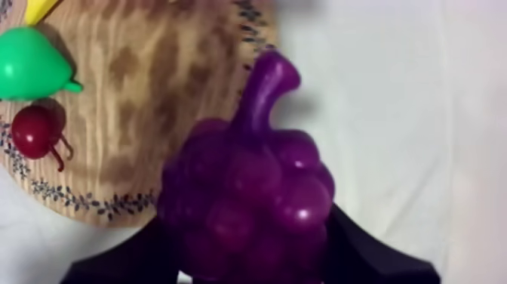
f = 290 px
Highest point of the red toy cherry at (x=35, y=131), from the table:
4.1 cm
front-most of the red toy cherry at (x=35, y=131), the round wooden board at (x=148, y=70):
the red toy cherry
